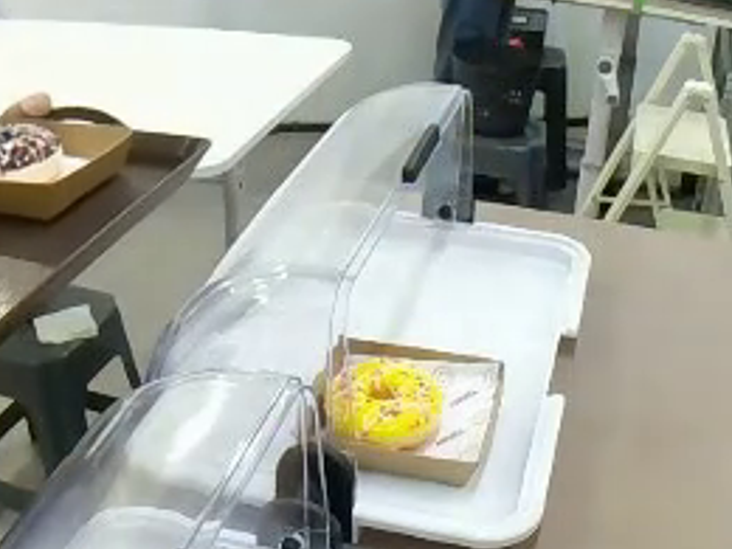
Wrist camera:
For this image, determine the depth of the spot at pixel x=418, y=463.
About 28.4 inches

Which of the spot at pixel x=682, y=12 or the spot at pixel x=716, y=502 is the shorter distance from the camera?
The spot at pixel x=716, y=502

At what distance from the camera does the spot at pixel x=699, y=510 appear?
About 28.2 inches

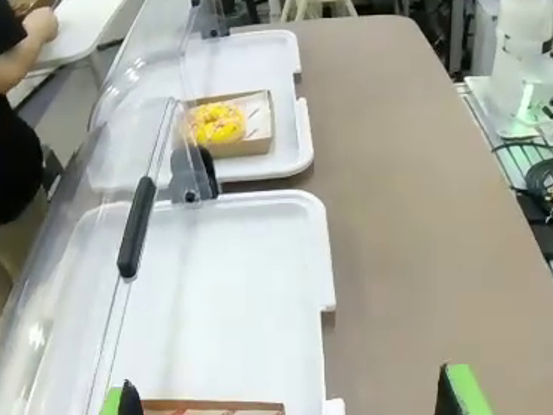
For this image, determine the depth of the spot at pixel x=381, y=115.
About 31.4 inches

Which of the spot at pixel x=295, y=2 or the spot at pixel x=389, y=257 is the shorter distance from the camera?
The spot at pixel x=389, y=257

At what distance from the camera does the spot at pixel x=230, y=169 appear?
About 27.0 inches

